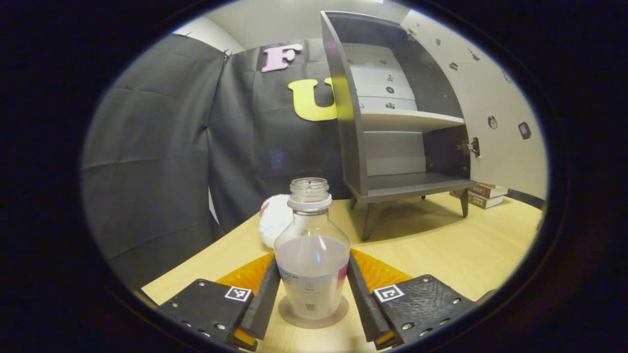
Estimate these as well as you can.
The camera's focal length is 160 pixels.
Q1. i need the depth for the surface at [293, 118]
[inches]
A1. Somewhere near 29.0 inches.

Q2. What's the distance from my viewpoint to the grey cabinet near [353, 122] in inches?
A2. The grey cabinet near [353, 122] sits about 12.5 inches away.

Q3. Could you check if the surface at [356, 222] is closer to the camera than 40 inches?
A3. yes

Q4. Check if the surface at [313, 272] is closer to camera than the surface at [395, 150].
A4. yes

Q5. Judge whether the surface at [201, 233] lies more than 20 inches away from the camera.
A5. yes

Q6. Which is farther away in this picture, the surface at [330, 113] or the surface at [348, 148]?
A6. The surface at [330, 113] is further.

